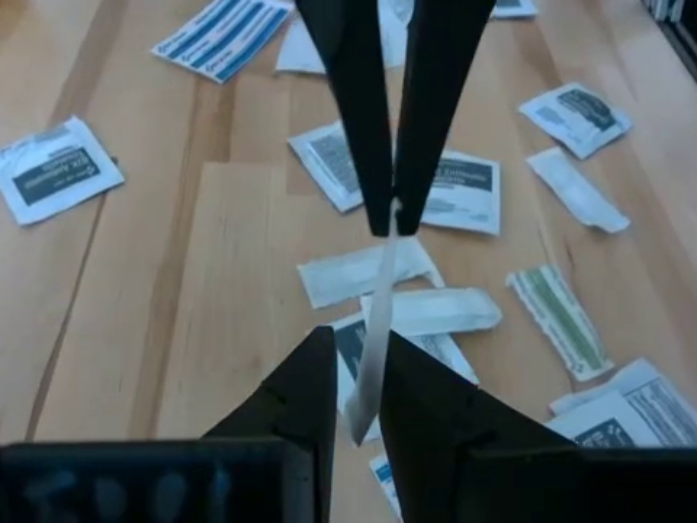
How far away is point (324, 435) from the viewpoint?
0.070 m

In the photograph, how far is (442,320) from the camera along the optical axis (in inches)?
8.05

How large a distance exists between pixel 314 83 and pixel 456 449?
26.0 centimetres

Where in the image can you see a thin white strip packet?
(372, 320)

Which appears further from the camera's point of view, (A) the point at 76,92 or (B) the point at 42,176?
(A) the point at 76,92

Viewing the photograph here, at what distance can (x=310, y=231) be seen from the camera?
224mm

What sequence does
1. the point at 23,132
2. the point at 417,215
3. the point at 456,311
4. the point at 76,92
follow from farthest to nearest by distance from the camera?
1. the point at 76,92
2. the point at 23,132
3. the point at 456,311
4. the point at 417,215

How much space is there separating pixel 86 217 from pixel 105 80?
0.101 metres

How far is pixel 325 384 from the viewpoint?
0.251ft

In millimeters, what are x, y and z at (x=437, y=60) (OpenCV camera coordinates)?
(17, -38, 91)

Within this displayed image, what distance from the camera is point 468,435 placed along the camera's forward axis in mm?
62

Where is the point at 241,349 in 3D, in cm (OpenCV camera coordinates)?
(-4.4, 3.6, 18.8)

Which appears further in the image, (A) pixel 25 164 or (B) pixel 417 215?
(A) pixel 25 164

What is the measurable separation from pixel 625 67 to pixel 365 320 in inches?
10.67

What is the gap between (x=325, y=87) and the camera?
0.282m

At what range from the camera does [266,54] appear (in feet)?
0.961

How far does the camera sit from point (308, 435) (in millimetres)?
61
